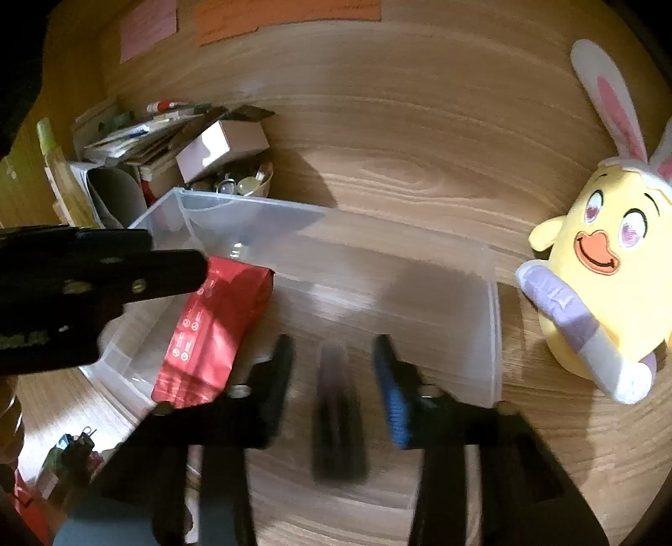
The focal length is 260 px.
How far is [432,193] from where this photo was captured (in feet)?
0.762

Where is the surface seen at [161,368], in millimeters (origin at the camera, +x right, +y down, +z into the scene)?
(-121, 64, 146)

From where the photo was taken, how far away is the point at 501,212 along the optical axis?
0.700 ft

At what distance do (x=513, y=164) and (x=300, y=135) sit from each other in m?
0.210

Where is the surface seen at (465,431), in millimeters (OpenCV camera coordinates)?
(41, 48, 62)

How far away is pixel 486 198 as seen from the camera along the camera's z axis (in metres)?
0.211

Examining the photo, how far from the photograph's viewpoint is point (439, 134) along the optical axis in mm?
188

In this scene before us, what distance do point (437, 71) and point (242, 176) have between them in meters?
0.203

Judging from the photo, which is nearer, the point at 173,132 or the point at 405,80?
the point at 405,80

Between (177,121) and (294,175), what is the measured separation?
144 mm

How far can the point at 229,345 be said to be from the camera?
0.520ft

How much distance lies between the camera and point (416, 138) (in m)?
0.199

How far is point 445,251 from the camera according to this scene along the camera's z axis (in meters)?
0.153

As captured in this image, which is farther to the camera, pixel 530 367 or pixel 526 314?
pixel 526 314

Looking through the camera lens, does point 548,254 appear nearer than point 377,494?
No

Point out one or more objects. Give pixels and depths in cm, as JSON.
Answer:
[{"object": "bin", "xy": [420, 308], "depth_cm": 19.0}]

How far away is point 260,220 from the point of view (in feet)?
0.595

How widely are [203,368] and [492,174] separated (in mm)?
284
